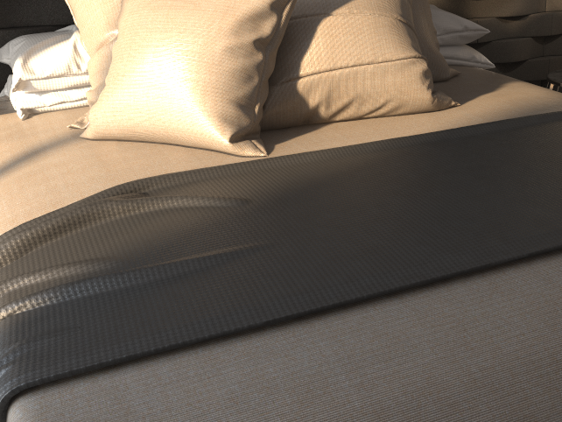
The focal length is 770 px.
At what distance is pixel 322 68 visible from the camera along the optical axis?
1944mm

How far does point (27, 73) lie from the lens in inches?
89.3

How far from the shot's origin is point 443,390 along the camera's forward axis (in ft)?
3.29

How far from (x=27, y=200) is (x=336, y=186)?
0.67 metres

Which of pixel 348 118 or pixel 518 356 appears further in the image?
pixel 348 118

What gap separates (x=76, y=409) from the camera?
0.98 metres

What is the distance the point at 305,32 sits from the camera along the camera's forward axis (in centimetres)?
197

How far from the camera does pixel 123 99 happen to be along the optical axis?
6.14 feet

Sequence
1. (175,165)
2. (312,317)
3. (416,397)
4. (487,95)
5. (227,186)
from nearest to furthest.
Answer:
(416,397) < (312,317) < (227,186) < (175,165) < (487,95)

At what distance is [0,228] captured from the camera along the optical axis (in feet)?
5.31

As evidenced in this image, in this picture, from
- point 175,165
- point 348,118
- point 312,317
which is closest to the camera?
point 312,317

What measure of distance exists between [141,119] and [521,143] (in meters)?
0.88

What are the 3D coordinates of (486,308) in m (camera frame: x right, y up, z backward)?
(0.30, -0.15, -1.12)

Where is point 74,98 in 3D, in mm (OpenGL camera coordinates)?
(-588, 323, -2338)

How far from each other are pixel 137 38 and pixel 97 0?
357 millimetres

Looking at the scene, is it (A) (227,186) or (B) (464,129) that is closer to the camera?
(A) (227,186)

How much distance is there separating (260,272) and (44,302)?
12.8 inches

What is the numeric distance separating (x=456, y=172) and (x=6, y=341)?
2.92 ft

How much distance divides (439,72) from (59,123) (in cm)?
114

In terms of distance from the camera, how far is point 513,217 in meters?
1.32

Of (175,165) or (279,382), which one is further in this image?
(175,165)

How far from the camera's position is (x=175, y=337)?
107 centimetres

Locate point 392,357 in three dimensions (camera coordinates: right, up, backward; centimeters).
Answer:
(15, -20, -103)
